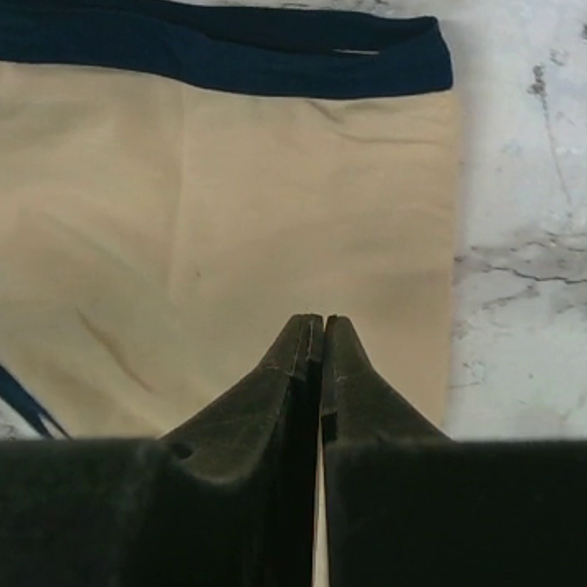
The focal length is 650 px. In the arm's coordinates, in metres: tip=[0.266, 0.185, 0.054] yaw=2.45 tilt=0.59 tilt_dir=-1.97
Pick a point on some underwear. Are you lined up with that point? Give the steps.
Underwear: pixel (127, 181)
Going straight down, the gripper lands at: (355, 278)
Error right in the picture ~ -0.063 m
Error up in the picture ~ 0.027 m
Picture right, in the arm's axes = (cos(yaw), sin(yaw)) = (cos(2.45), sin(2.45)) = (-0.770, 0.638)
Picture up, in the arm's axes = (-sin(yaw), cos(yaw)) = (-0.638, -0.770)
Move = error right * picture right + error up * picture up = -0.063 * (-0.770, 0.638) + 0.027 * (-0.638, -0.770) = (0.031, -0.061) m
New position = tip + move = (0.266, 0.185) + (0.031, -0.061) = (0.297, 0.124) m
Length of the move = sqrt(0.031**2 + (-0.061)**2) = 0.068 m
Lined up (within 0.02 m)? 0.068 >= 0.02, so no
